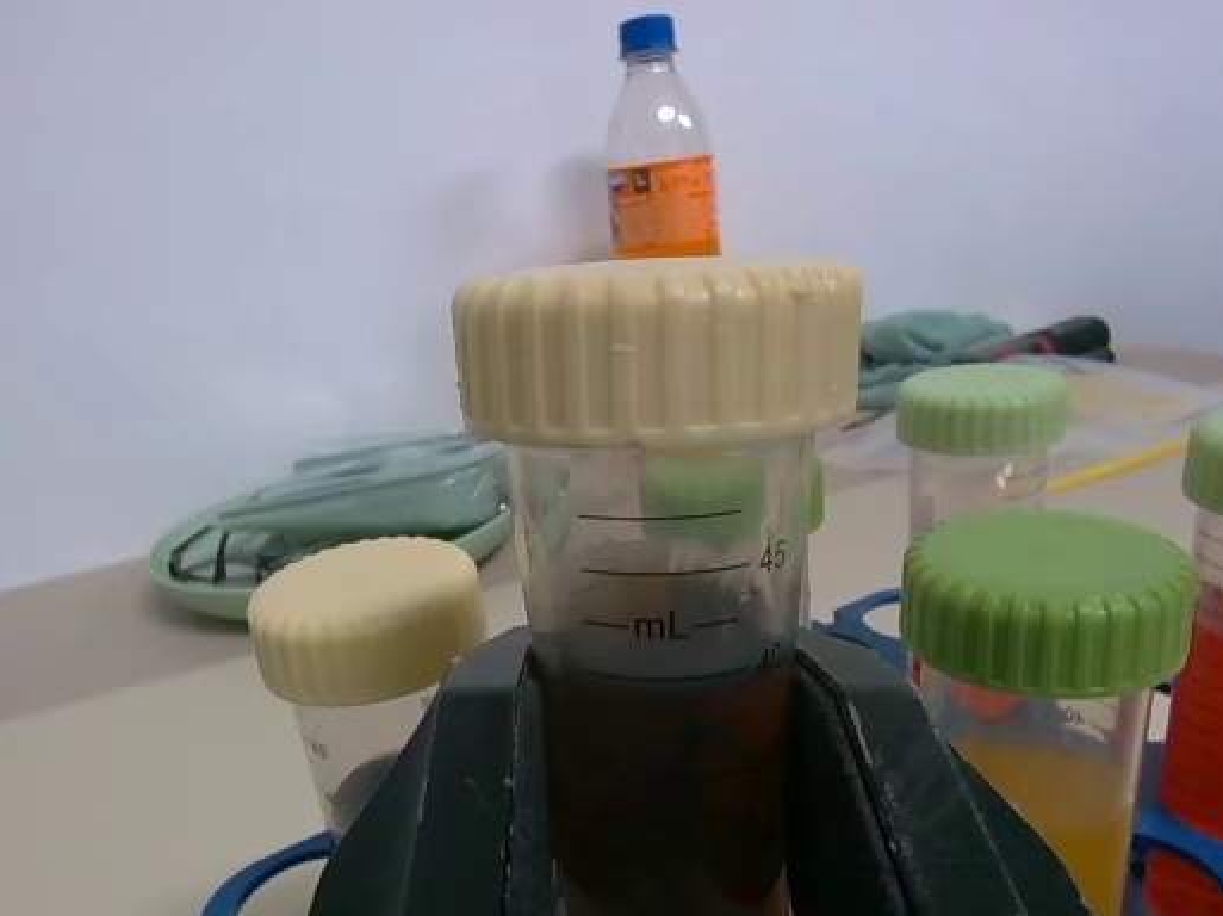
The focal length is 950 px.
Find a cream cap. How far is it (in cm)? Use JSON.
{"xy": [365, 621], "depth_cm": 13.8}
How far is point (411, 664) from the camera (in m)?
0.141
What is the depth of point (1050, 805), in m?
0.126
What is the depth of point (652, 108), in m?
0.519
